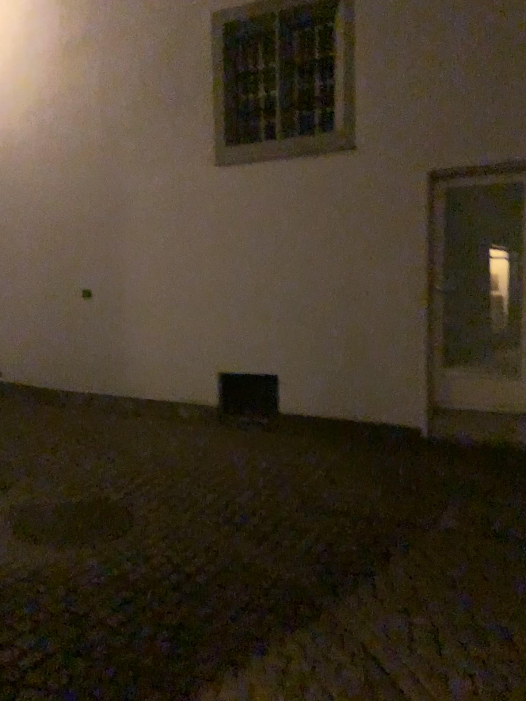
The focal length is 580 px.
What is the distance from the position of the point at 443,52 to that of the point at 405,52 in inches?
11.3

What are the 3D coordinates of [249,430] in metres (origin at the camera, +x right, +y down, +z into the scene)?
(-0.11, 0.74, 4.96)

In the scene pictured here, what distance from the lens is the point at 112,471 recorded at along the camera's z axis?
4309 millimetres

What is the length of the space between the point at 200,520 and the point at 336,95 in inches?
134

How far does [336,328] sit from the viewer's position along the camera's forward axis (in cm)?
482

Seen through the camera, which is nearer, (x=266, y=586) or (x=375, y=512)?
(x=266, y=586)

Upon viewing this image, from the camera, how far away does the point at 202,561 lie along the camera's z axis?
3.05 m

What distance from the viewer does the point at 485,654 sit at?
2262 mm

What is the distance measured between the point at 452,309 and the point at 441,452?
1.14 meters

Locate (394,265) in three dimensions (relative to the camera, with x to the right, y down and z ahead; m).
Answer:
(1.04, -0.61, 4.59)

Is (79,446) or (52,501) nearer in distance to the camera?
(52,501)

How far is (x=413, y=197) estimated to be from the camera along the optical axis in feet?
14.7

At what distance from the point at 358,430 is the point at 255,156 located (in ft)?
8.08

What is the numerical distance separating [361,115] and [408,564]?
11.0ft

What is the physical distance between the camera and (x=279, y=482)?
403cm

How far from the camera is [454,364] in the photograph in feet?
15.4

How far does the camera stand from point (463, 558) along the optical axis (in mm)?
3004

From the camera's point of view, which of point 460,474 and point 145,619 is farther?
point 460,474

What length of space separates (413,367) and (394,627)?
2.44 metres

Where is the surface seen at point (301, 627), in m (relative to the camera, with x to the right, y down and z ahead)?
(0.17, 1.20, 2.46)

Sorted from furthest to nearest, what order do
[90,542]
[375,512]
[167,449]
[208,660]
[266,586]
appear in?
[167,449] > [375,512] > [90,542] > [266,586] > [208,660]

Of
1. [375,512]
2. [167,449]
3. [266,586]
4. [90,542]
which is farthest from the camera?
[167,449]

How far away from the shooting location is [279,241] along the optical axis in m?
4.95
